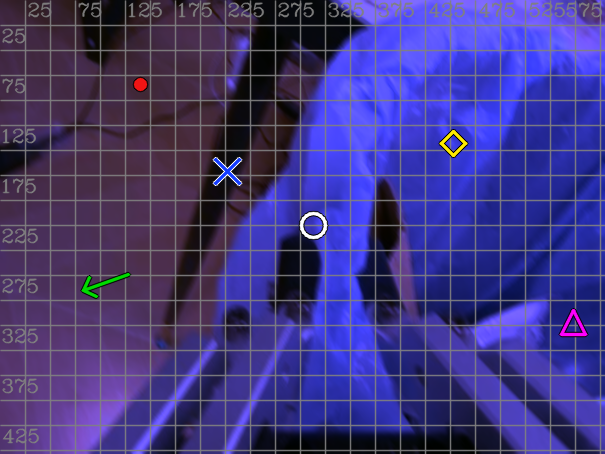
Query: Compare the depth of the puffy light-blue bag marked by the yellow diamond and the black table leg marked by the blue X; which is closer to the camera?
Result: the puffy light-blue bag
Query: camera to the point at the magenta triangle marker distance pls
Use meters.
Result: 0.183 m
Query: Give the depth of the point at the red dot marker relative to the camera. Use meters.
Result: 1.118 m
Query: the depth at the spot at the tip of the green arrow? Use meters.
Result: 0.774 m
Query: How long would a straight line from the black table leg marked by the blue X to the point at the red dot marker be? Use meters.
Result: 0.884 m
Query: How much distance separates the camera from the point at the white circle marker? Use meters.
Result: 0.101 m
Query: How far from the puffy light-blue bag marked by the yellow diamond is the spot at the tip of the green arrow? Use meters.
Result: 0.894 m
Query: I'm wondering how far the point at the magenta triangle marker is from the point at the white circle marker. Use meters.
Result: 0.184 m
